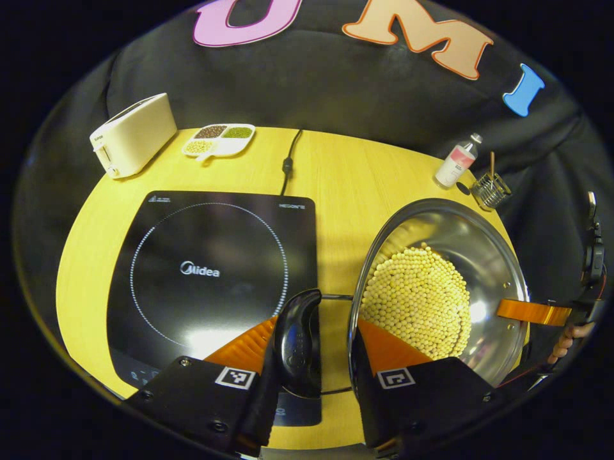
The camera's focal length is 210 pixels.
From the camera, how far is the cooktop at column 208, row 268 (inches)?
Roughly 8.0 in
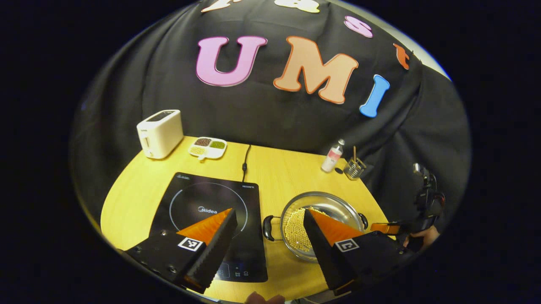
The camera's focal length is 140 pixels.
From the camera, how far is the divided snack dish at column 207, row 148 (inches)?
Roughly 20.8 in
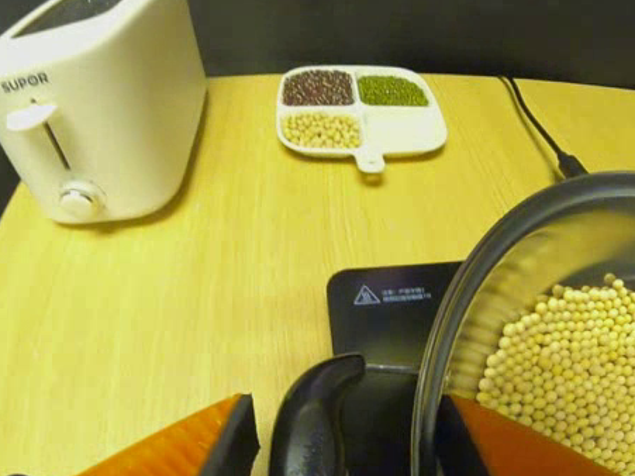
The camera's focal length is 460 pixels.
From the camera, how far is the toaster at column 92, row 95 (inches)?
Roughly 8.3 in
